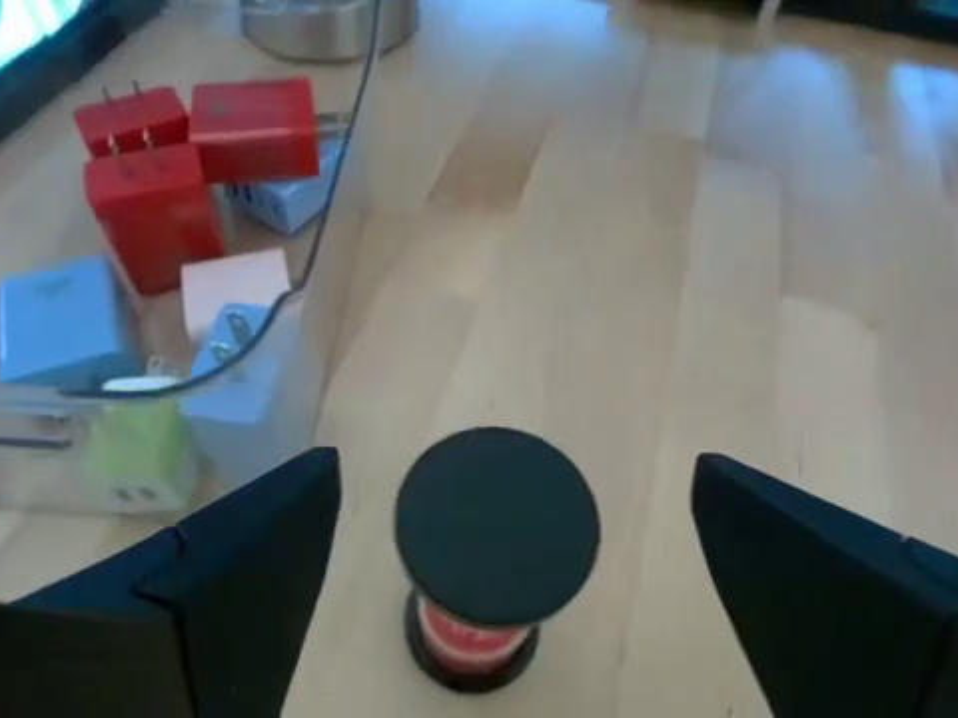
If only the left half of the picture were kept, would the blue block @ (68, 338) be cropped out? no
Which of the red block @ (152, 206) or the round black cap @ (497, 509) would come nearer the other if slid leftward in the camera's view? the round black cap
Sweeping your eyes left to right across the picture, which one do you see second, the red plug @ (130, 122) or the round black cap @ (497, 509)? the round black cap
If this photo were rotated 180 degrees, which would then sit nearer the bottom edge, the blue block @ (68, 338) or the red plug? the red plug
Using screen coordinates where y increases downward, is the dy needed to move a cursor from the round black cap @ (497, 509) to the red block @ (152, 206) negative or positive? negative
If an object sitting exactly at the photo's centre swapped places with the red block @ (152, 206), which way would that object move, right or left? left
